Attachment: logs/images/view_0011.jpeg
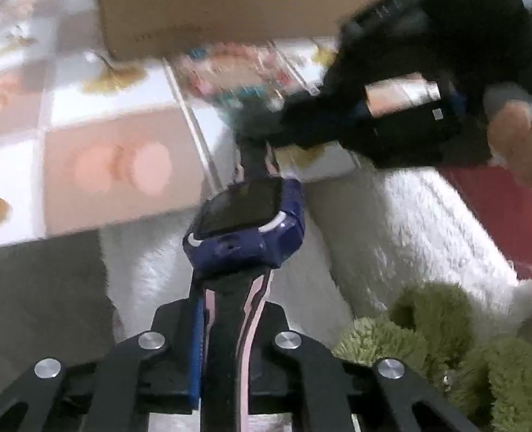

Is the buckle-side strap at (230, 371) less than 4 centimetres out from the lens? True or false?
False.

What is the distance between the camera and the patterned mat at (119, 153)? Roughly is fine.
About 19 centimetres.

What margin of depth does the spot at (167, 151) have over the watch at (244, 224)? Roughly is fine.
About 9 centimetres.

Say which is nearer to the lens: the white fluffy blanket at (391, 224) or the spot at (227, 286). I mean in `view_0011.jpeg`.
The spot at (227, 286).

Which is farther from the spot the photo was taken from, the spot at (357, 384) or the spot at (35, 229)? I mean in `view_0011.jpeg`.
The spot at (35, 229).

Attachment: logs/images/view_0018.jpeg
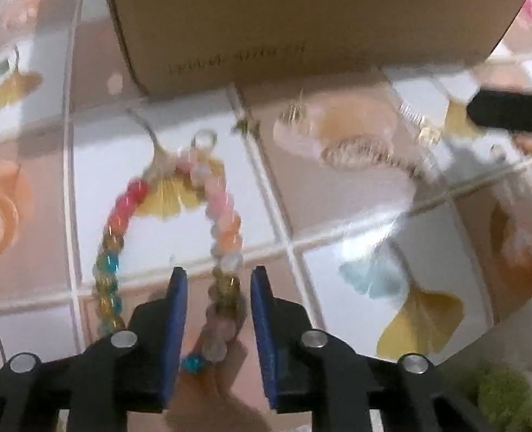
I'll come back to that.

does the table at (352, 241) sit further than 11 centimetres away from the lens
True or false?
True.

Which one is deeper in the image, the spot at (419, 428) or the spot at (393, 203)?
The spot at (393, 203).

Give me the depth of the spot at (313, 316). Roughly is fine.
About 14 centimetres.

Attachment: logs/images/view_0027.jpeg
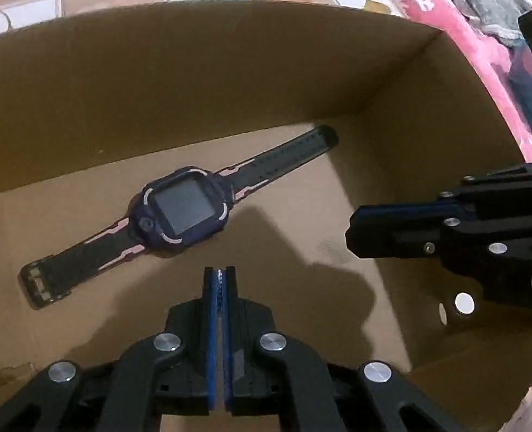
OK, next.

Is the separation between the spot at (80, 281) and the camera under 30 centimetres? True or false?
True.

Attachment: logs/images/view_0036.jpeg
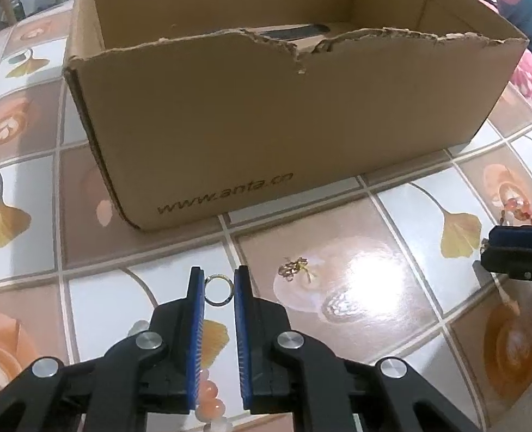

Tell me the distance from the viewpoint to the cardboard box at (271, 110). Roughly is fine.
About 14 centimetres.

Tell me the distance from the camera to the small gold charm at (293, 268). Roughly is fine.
About 18 centimetres.

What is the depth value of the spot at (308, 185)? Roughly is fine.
About 21 centimetres.

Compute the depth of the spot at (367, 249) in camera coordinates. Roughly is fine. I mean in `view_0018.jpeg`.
About 16 centimetres.

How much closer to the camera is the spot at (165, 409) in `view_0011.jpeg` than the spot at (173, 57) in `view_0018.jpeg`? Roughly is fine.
9 centimetres.

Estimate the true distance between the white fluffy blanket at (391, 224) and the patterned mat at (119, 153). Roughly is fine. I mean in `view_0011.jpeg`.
About 18 centimetres.

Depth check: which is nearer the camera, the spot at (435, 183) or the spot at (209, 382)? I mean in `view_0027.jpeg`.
The spot at (209, 382).

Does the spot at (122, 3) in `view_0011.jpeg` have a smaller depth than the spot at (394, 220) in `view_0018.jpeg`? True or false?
False.

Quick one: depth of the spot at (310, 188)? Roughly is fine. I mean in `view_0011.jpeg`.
About 21 centimetres.

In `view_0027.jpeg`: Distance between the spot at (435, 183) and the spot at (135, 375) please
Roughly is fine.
About 25 centimetres.

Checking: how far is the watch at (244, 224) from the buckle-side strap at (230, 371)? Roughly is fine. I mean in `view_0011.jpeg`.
About 5 centimetres.

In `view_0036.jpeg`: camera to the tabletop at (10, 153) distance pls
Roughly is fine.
About 20 centimetres.

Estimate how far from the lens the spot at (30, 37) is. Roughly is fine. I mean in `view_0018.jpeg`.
About 19 centimetres.

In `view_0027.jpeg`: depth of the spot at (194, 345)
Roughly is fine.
About 8 centimetres.

